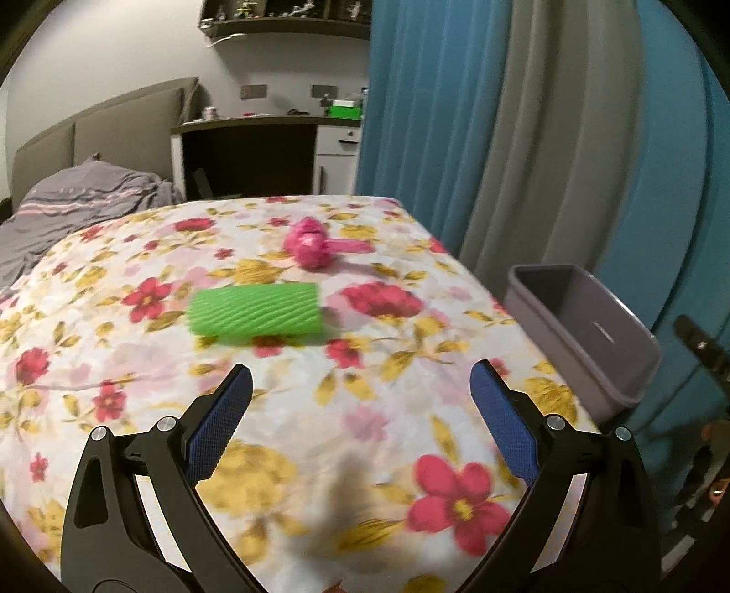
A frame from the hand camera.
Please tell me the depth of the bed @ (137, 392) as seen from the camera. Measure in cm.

15.8

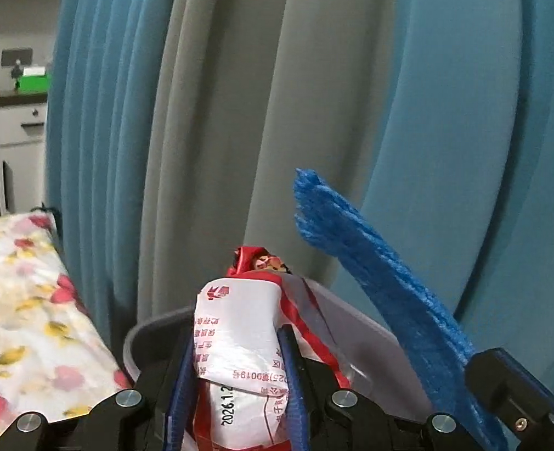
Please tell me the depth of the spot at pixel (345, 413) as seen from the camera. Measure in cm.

7.0

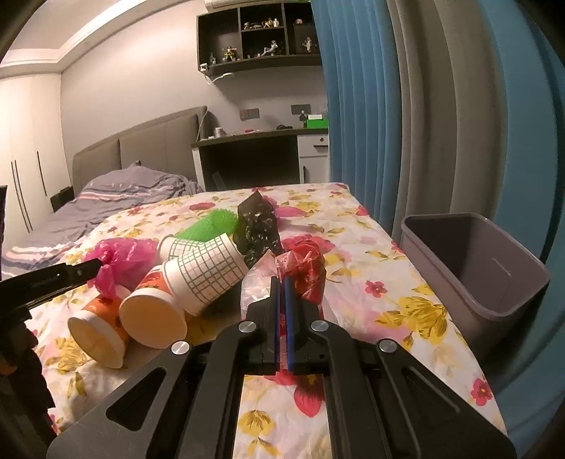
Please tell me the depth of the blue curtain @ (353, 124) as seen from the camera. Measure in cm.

85.3

